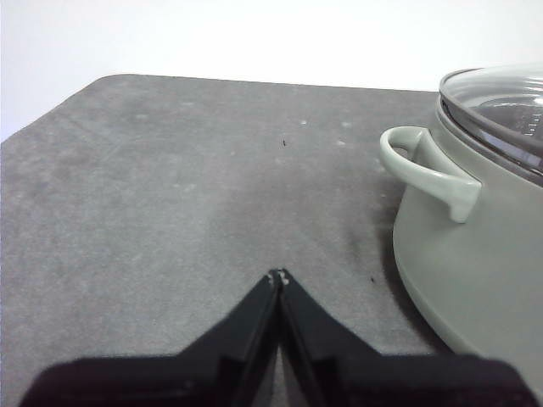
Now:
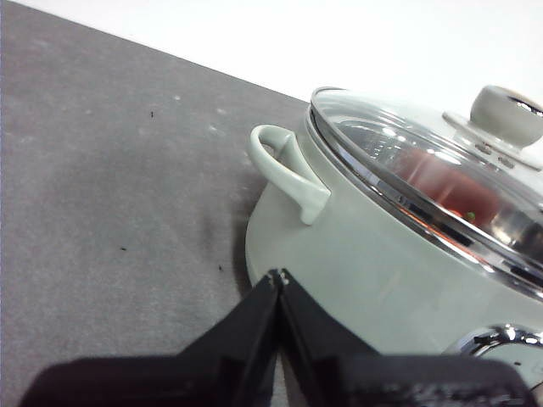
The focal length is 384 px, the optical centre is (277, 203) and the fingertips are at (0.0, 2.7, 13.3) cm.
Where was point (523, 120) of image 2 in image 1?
out of view
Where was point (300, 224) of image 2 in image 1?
[451, 223]
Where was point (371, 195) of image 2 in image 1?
[532, 179]
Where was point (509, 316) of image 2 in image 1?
out of view
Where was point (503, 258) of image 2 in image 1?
out of view
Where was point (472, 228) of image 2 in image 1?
out of view
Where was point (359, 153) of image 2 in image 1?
[508, 134]
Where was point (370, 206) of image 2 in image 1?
[534, 191]
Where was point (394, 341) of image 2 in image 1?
out of view
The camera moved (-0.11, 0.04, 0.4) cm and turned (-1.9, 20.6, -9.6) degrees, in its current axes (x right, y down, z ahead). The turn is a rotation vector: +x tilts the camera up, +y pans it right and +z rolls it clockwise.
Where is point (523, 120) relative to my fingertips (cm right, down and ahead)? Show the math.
Match in image 1: out of view, so can't triangulate
Depth by eye ≈ 22.8 cm
Right of the camera = (x - centre x) × depth / focal length = (523 - 277) × 22.8 / 384 = 14.6 cm
Down from the camera = (y - centre y) × depth / focal length = (120 - 203) × 22.8 / 384 = -4.9 cm
From the fingertips = (right, down, depth) - fingertips = (14.6, -4.9, 22.8) - (0.0, 2.7, 13.3) = (14.6, -7.6, 9.5) cm
Between the fingers? no
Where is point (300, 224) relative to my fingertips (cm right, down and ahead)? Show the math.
Match in image 1: (451, 223)
Lens distortion: small
Without the rotation = (451, 223) rotated by (1.9, -20.6, 9.6) degrees = (299, 224)
Parallax in x = 299 - 300 = -1 px, too small to triangulate
Depth by eye ≈ 22.4 cm
Right of the camera = (x - centre x) × depth / focal length = (300 - 277) × 22.4 / 384 = 1.3 cm
Down from the camera = (y - centre y) × depth / focal length = (224 - 203) × 22.4 / 384 = 1.2 cm
From the fingertips = (right, down, depth) - fingertips = (1.3, 1.2, 22.4) - (0.0, 2.7, 13.3) = (1.3, -1.5, 9.1) cm
Between the fingers? no
